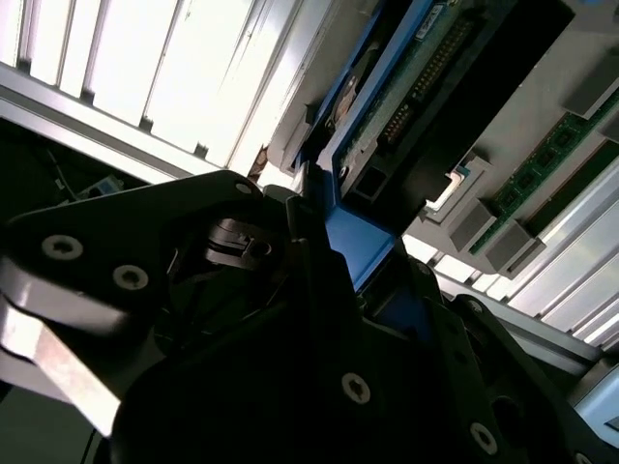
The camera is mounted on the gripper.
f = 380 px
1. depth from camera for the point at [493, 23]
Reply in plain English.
9.3 cm, roughly.
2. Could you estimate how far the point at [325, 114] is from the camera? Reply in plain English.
The camera is 21.6 cm from the point at [325, 114].
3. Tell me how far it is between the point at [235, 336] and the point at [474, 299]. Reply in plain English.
The distance is about 8.7 cm.
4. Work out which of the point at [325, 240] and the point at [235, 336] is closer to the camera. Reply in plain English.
The point at [235, 336] sits closer.
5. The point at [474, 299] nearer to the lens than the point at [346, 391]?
no
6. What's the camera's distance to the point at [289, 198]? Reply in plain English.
The camera is 12.1 cm from the point at [289, 198].
